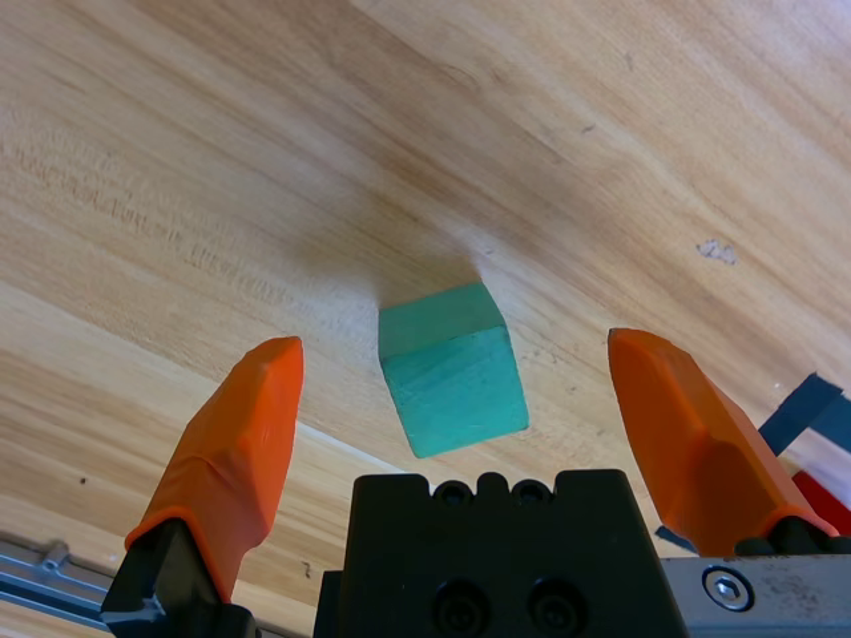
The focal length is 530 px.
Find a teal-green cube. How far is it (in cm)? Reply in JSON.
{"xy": [444, 344], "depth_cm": 16.0}
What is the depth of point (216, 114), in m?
0.166
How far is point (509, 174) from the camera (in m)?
0.181
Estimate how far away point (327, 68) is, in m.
0.164
